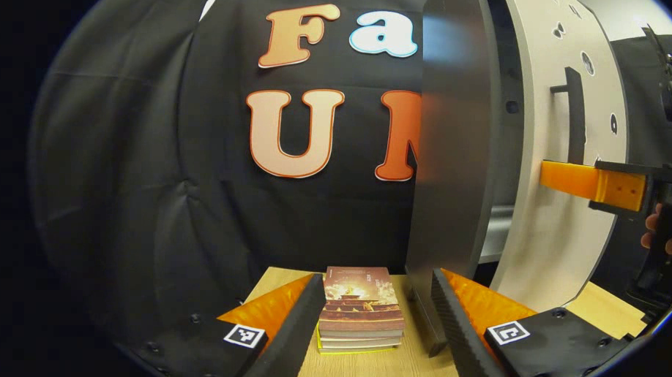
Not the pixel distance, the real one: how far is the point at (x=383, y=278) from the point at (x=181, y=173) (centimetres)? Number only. 72.6
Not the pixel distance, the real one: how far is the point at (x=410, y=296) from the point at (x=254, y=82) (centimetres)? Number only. 91.6
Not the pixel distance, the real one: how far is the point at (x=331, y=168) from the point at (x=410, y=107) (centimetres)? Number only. 31.8
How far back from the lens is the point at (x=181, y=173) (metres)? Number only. 0.665
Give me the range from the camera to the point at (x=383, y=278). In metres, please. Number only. 0.550
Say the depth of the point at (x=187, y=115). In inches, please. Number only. 24.9
